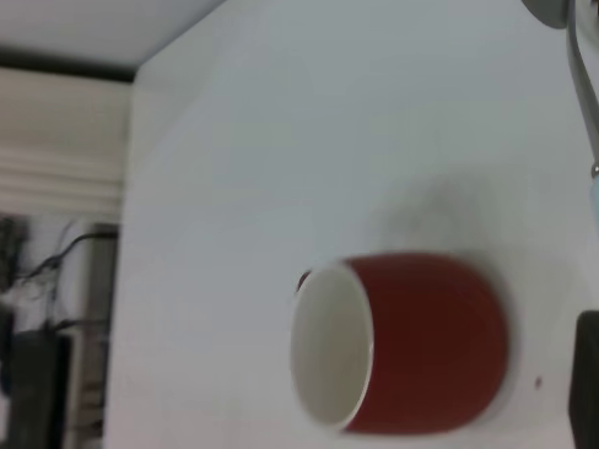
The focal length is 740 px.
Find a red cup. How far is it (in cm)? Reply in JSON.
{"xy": [400, 344], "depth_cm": 34.0}
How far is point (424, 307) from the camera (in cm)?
35.6
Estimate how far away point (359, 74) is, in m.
0.532
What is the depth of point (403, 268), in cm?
37.3
